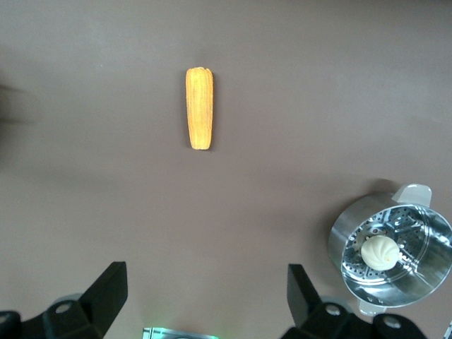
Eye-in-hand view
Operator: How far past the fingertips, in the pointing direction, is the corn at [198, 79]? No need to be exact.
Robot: 36 cm
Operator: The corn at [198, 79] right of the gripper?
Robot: no
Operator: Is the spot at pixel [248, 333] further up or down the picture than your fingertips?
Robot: down
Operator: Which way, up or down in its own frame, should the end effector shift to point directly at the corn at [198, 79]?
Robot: up
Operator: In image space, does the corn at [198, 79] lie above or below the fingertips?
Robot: above
